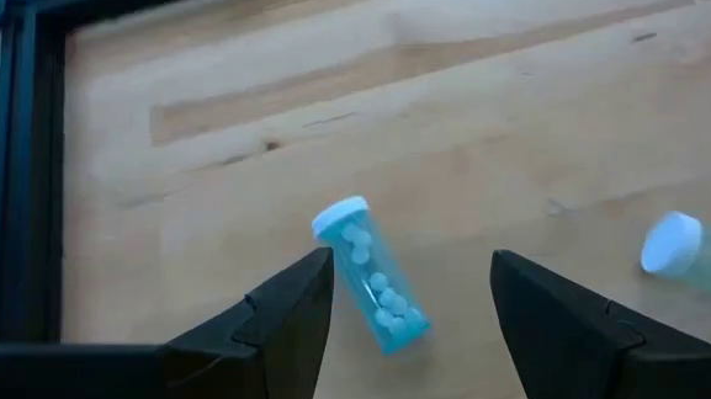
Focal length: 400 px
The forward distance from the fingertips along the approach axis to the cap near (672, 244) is 4.7 centimeters.
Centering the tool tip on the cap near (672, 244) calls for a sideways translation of 10.6 centimeters right.
